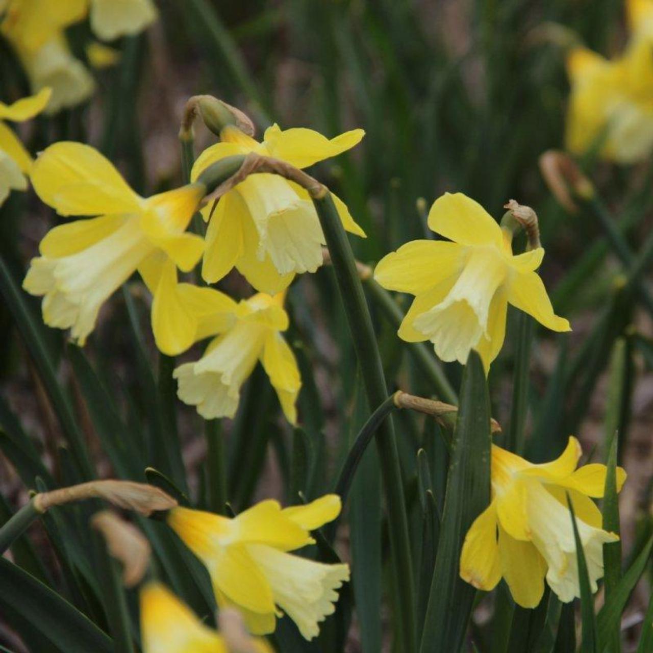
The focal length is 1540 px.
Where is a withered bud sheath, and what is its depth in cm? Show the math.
Position in the image: (214, 116)
Edge pixels: (183, 113), (253, 123)
Size in the image = sqrt((253 - 183)^2 + (123 - 113)^2) = 71 px
Real size: about 2.2 cm
Distance from the camera = focal length * real size / size in the image = 1540 * 2.2 / 71 = 47.7 cm
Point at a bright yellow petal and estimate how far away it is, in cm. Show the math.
Position in the image: (81, 182)
Edge pixels: (34, 162), (141, 205)
Size in the image = sqrt((141 - 34)^2 + (205 - 162)^2) = 115 px
Real size: about 3.3 cm
Distance from the camera = focal length * real size / size in the image = 1540 * 3.3 / 115 = 44.2 cm
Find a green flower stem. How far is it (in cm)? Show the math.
Position in the image: (520, 385)
Edge pixels: (515, 452), (526, 314)
Size in the image = sqrt((526 - 515)^2 + (452 - 314)^2) = 138 px
Real size: about 4.7 cm
Distance from the camera = focal length * real size / size in the image = 1540 * 4.7 / 138 = 52.4 cm
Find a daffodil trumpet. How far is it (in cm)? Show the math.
Position in the image: (111, 237)
Edge pixels: (30, 293), (240, 157)
Size in the image = sqrt((240 - 30)^2 + (293 - 157)^2) = 250 px
Real size: about 7.2 cm
Distance from the camera = focal length * real size / size in the image = 1540 * 7.2 / 250 = 44.4 cm
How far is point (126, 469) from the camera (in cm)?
58.2
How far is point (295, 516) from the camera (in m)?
0.432
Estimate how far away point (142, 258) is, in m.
0.452
